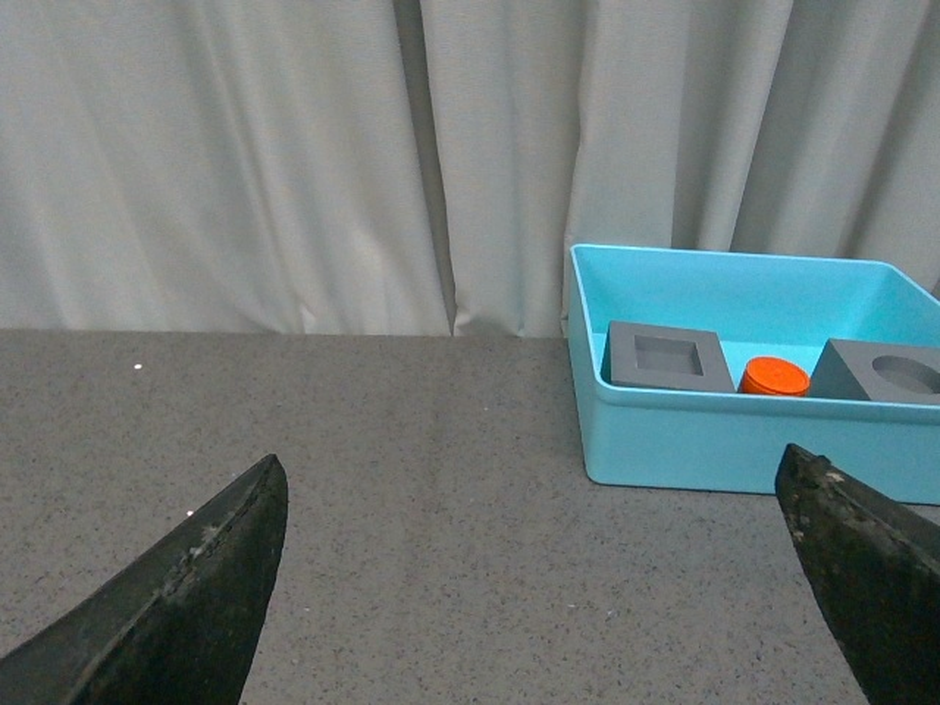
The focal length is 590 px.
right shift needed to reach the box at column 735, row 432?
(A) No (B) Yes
(B) Yes
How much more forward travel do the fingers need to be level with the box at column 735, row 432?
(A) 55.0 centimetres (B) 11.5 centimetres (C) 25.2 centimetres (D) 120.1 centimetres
(C) 25.2 centimetres
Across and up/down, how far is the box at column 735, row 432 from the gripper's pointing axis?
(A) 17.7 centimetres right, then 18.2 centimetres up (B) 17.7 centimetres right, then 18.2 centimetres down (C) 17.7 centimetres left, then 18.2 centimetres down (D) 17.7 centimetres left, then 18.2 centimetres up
(B) 17.7 centimetres right, then 18.2 centimetres down
